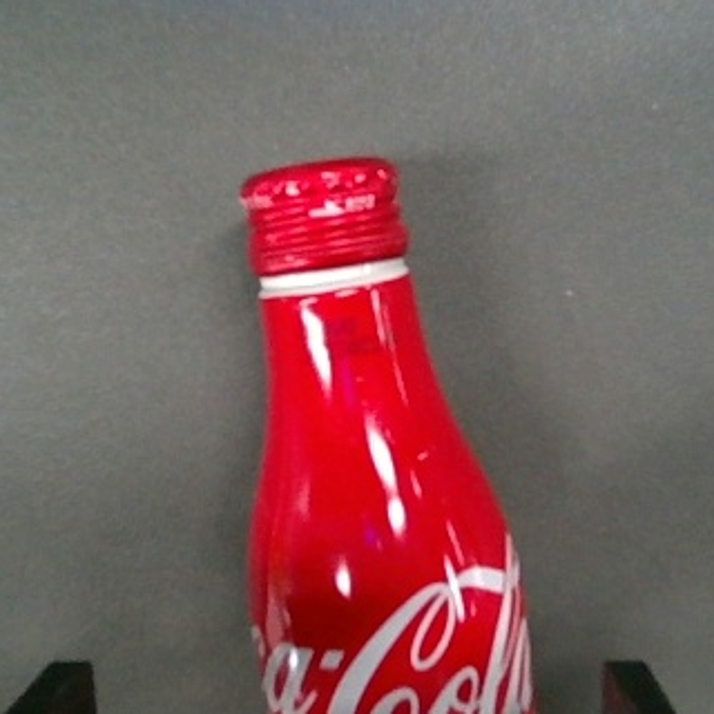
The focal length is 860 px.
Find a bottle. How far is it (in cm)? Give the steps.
Pixel: (387, 594)
Edges: (250, 562), (507, 530)
Size in pixels = √((507 - 250)² + (562 - 530)²) = 259 px
Real size ≈ 4.5 cm
Distance = focal length · real size / size in pixels = 860 · 4.5 / 259 = 14.9 cm
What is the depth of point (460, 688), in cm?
14.2
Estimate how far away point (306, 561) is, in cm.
14.0
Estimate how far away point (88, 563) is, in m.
0.186
